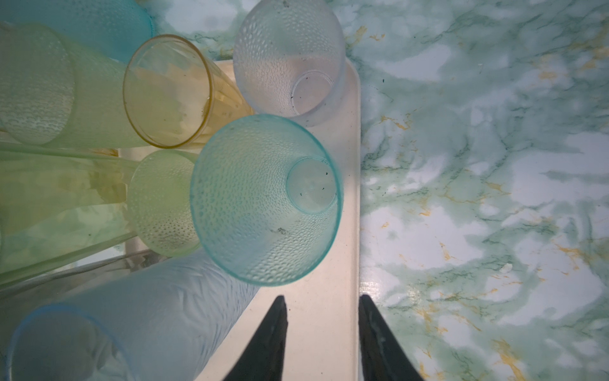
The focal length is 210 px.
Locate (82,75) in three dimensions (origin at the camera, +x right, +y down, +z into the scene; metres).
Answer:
(-0.159, -0.068, 0.142)

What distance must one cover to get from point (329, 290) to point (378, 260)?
5.8cm

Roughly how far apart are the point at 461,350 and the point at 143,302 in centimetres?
26.0

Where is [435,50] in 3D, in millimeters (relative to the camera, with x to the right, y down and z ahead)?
(103, -113, 193)

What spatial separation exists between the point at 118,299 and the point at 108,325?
1.4 centimetres

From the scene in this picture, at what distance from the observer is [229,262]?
0.112 metres

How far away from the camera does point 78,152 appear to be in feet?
0.509

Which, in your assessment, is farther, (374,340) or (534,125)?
(534,125)

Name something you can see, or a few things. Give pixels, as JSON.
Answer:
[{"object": "teal dimpled glass", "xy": [266, 197]}]

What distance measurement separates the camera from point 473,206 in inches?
7.67

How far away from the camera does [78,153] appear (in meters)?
0.156

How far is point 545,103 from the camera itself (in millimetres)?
181

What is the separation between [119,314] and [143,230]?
77 millimetres

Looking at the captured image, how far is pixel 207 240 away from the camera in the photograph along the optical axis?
0.110 m

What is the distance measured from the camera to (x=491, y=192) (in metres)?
0.192

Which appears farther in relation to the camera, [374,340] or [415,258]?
[415,258]

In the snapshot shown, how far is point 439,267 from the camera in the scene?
202 mm
